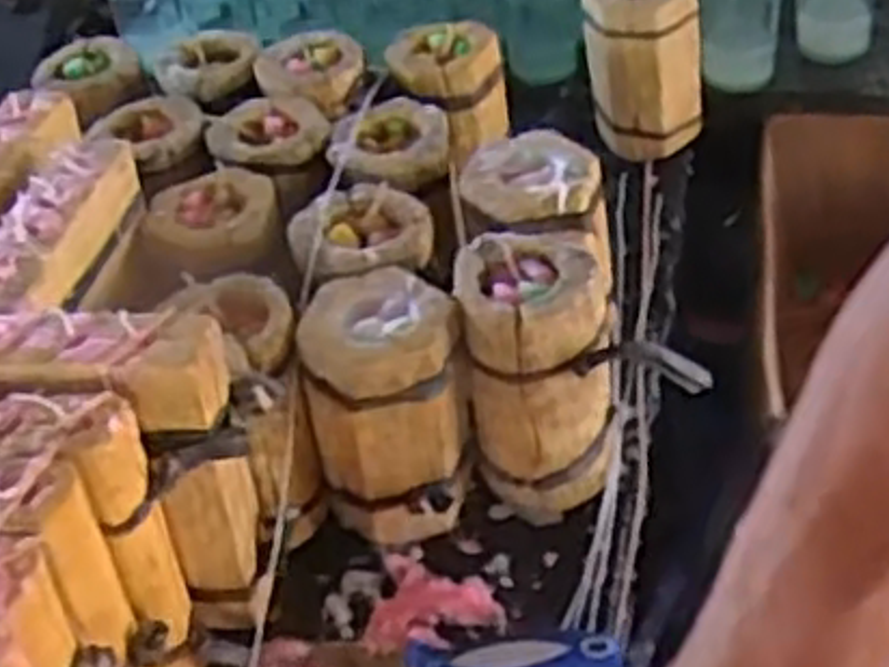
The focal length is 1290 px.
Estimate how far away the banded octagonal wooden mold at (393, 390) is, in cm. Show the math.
Edge pixels: (365, 272), (398, 547)
Physical size ≈ 17.8 cm
Size in pixels = sqrt((398 - 365)^2 + (547 - 272)^2) = 277 px
Distance from the camera = focal length * physical size / size in pixels = 1290 * 17.8 / 277 = 82.9 cm
